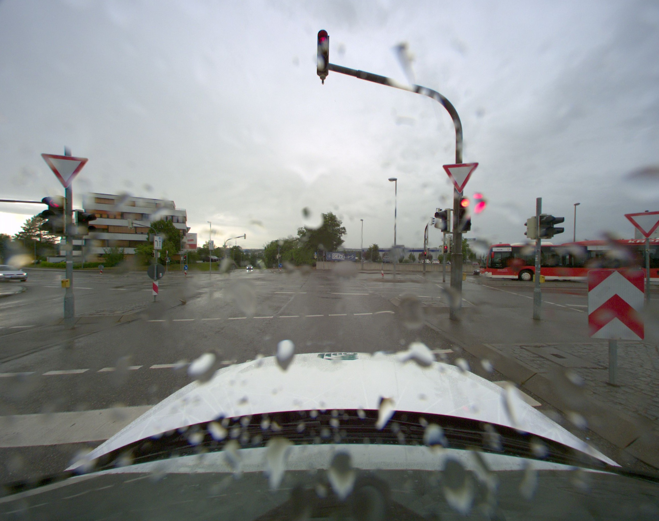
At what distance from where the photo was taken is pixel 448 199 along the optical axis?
21.1 ft

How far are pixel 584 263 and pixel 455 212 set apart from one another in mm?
21440

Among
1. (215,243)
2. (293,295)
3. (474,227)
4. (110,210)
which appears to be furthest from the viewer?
(110,210)

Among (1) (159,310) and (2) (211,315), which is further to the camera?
(1) (159,310)

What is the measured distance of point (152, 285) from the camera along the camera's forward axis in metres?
8.65

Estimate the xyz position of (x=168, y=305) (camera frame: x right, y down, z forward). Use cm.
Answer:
(-598, 164, 891)

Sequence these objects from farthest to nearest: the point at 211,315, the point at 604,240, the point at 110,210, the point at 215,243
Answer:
1. the point at 110,210
2. the point at 215,243
3. the point at 604,240
4. the point at 211,315

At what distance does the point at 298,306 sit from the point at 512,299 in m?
8.74

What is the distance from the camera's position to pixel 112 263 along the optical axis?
4952cm

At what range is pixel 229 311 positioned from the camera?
25.3 feet

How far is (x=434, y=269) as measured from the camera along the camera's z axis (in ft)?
109

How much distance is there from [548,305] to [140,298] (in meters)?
10.9

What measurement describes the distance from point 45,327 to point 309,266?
50788mm

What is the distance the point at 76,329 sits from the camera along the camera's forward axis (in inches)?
228

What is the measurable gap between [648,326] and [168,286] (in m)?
14.4

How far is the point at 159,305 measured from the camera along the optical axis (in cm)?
883

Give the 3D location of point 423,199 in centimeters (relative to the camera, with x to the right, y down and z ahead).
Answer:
(238, -156, 657)

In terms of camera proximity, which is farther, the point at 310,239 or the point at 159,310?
the point at 310,239

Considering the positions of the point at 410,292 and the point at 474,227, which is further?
the point at 410,292

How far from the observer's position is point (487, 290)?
1309 cm

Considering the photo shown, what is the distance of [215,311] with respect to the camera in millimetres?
7819

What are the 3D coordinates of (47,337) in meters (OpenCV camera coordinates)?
(-6.03, 1.63, 5.19)

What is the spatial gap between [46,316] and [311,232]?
44862 millimetres
